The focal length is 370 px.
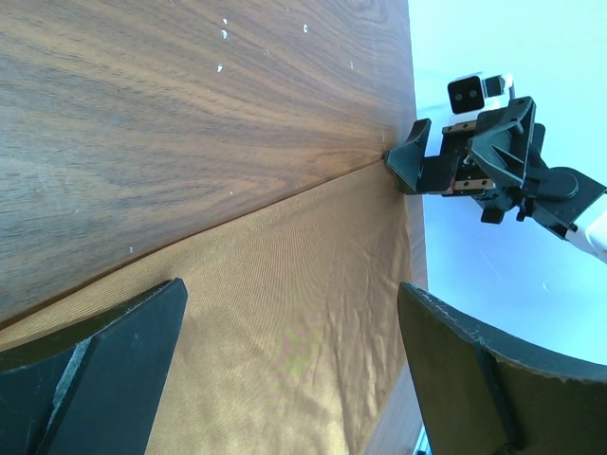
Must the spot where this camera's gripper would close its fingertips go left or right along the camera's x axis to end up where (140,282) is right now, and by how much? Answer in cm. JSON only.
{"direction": "left", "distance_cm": 5.5}

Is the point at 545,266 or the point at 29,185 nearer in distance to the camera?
the point at 29,185

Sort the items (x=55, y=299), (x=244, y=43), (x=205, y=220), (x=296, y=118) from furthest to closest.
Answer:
(x=296, y=118) → (x=244, y=43) → (x=205, y=220) → (x=55, y=299)

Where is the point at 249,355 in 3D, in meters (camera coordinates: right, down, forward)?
(-0.031, 0.065, 0.192)

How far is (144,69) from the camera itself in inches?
5.63

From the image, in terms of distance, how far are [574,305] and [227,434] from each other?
23.21 inches

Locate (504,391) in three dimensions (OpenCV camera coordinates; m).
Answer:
(0.037, 0.031, 0.070)

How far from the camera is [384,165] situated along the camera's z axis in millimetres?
402

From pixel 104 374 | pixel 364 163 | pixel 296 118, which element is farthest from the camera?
pixel 364 163

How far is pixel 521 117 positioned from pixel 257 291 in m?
0.33

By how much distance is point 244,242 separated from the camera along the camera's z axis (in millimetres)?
192

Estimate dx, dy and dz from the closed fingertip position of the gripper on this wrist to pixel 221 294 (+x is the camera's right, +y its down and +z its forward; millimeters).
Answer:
(-34, 6, 28)

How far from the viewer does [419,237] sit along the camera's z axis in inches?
21.04

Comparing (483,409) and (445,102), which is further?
(445,102)

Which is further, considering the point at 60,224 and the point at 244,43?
the point at 244,43

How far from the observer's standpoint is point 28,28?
0.11 meters

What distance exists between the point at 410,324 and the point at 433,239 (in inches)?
21.31

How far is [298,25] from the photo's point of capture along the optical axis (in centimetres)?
25.0

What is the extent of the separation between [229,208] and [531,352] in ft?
0.46

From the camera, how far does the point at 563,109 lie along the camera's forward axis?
1.715 feet

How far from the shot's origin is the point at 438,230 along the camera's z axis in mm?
634

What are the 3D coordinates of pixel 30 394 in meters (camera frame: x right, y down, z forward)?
(-0.050, 0.030, 0.066)

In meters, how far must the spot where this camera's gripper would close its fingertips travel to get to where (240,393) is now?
0.07

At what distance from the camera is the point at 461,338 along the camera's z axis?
9.0 centimetres

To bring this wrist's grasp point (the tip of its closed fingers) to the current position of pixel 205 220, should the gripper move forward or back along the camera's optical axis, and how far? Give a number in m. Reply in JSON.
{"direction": "forward", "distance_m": 0.021}

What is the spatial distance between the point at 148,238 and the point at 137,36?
7.8 cm

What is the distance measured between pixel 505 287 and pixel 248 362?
21.29 inches
